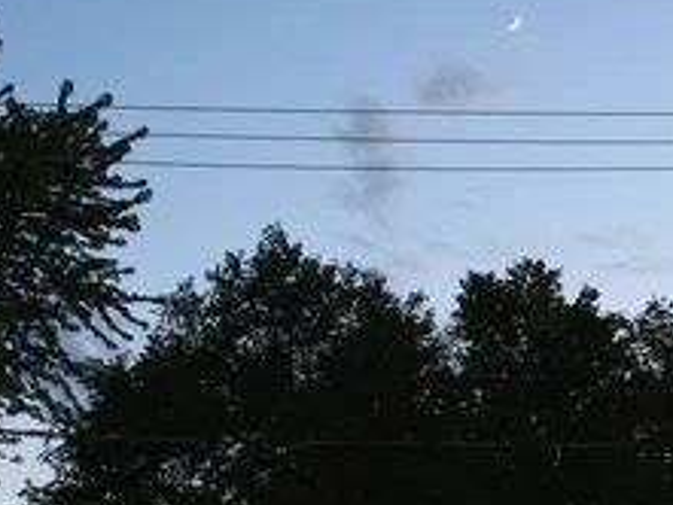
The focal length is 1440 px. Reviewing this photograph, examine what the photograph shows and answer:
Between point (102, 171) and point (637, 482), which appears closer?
point (102, 171)

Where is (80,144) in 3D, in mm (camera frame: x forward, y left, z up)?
(29227, 4951, 2136)

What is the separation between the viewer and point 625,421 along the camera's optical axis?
57.3m

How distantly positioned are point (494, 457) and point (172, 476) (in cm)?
1327

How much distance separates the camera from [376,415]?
5705 cm

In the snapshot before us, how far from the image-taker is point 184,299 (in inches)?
2522

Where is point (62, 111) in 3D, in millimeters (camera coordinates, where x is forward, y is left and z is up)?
(29512, 5355, 2819)

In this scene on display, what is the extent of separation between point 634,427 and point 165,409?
61.8 ft

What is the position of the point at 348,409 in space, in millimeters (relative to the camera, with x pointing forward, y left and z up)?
(56846, -523, -6095)

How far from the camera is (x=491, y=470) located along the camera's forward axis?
5637 centimetres

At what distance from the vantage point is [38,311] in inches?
1134

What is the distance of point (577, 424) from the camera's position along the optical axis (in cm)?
5673

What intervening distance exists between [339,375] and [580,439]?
32.1ft

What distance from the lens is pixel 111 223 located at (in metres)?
29.7

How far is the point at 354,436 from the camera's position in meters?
56.0

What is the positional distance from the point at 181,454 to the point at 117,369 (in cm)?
432

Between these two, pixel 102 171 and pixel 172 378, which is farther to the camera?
pixel 172 378

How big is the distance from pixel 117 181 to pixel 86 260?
5.56 feet

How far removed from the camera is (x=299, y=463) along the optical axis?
57.2 metres

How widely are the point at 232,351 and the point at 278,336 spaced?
2050 mm
